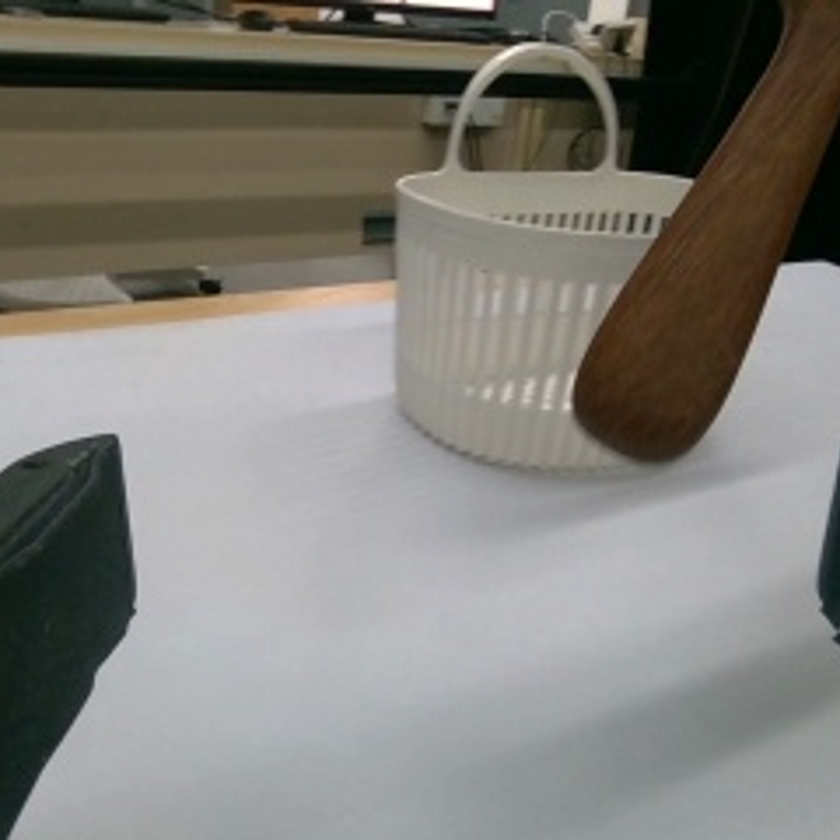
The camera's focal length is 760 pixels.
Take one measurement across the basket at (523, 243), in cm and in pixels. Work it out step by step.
Physical size ~ 18.9 cm
Edge pixels: (481, 455), (573, 49)
Size in the image = sqrt((573 - 481)**2 + (455 - 49)**2) = 416 px
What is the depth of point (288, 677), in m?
0.21
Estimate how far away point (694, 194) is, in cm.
17.4
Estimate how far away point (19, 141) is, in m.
1.25
